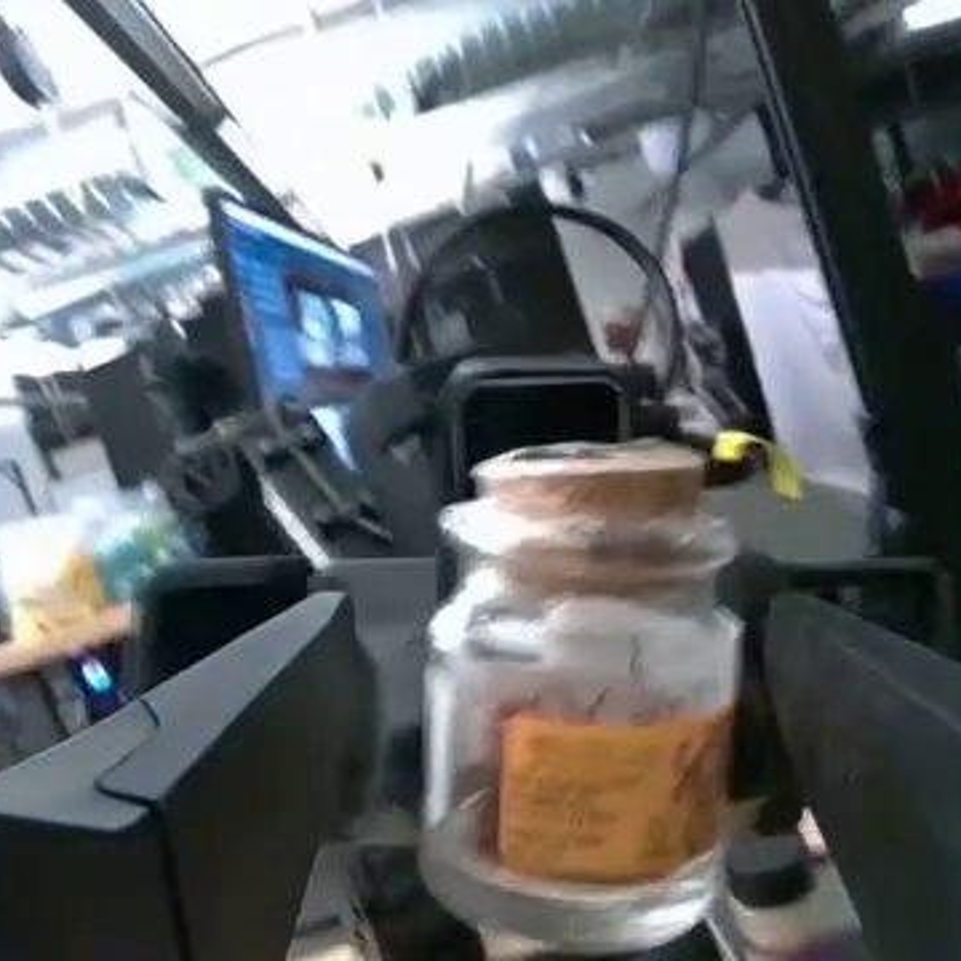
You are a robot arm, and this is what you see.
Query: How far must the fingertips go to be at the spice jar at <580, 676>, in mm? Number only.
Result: 16
